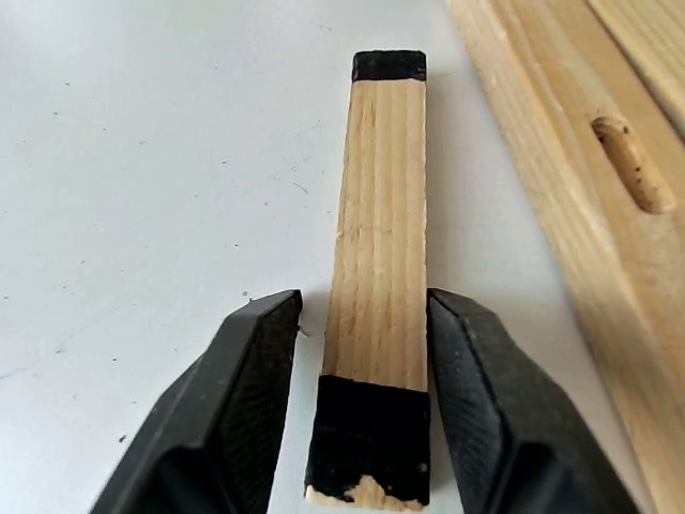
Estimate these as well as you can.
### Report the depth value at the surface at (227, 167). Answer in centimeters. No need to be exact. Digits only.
13

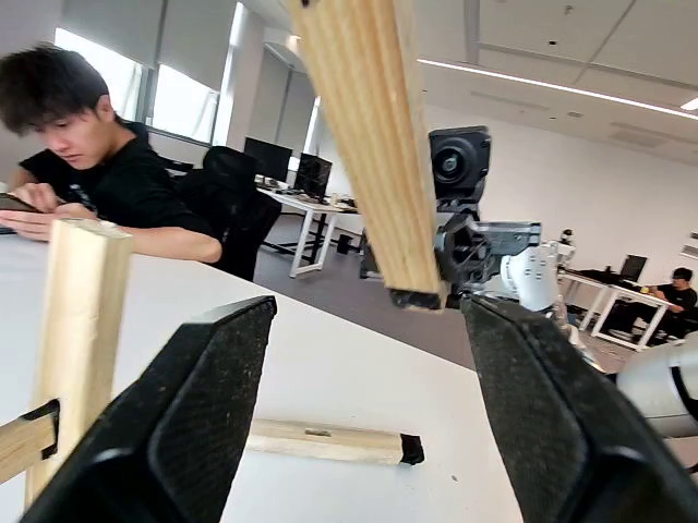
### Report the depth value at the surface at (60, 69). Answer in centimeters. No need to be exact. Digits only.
70

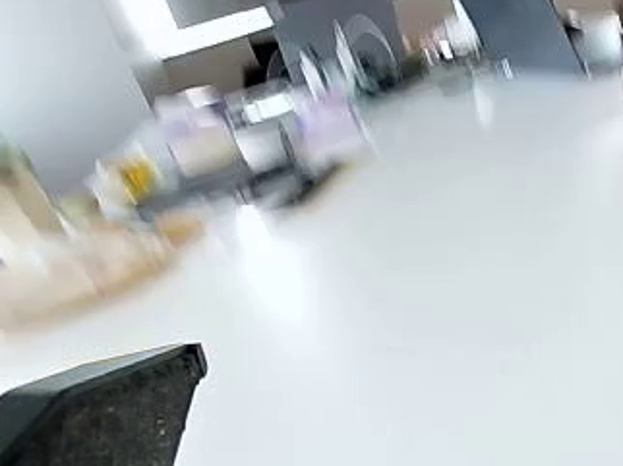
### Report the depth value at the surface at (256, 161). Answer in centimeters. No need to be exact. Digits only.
91

